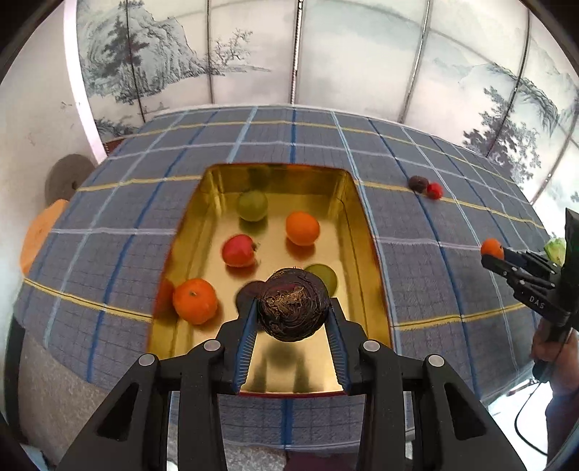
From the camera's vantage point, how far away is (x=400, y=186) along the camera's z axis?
12.98 inches

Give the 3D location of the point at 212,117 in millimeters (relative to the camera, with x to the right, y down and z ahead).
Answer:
(-196, -321, 467)

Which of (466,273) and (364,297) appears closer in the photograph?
(364,297)

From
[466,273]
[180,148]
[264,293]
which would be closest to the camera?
[264,293]

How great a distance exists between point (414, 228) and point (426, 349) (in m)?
0.17

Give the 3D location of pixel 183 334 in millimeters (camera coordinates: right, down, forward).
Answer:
(-97, 81, 174)

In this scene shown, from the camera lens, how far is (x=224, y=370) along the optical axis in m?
0.07

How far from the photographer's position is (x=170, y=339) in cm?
15.7

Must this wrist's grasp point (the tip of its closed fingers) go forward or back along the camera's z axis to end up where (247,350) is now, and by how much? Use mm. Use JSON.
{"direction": "back", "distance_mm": 47}

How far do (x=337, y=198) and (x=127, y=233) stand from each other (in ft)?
0.94

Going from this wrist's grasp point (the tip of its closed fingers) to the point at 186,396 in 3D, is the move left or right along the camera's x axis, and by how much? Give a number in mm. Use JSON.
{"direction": "left", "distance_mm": 31}

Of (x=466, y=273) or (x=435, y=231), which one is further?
(x=435, y=231)

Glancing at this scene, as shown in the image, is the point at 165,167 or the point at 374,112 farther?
the point at 374,112

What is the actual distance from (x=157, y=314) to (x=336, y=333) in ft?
0.43

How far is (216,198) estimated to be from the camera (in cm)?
27.3

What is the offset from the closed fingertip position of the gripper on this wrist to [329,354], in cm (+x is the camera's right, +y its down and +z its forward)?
(3.5, 6.1, 4.7)

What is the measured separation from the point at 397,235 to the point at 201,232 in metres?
0.24

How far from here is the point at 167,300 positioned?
0.527 feet

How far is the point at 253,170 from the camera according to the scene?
10.10 inches

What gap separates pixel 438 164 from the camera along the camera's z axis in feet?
1.35

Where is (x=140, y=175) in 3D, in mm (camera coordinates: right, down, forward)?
(-264, -122, 314)

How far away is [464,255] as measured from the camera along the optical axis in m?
0.25

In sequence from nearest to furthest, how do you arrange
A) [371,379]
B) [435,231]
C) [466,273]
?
[371,379] → [466,273] → [435,231]

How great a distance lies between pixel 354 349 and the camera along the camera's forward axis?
0.254 ft

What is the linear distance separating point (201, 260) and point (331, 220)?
0.16 m

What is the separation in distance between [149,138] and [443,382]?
1.978 feet

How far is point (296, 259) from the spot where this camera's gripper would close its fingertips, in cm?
10.5
